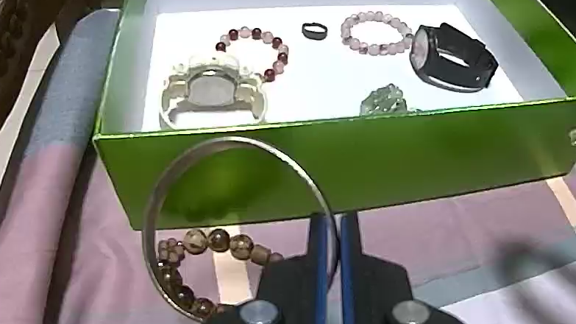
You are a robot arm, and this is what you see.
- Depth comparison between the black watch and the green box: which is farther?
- The black watch, I'd say.
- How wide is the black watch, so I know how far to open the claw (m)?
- I'd say 0.064 m.
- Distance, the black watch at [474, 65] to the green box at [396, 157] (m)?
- Roughly 0.159 m.
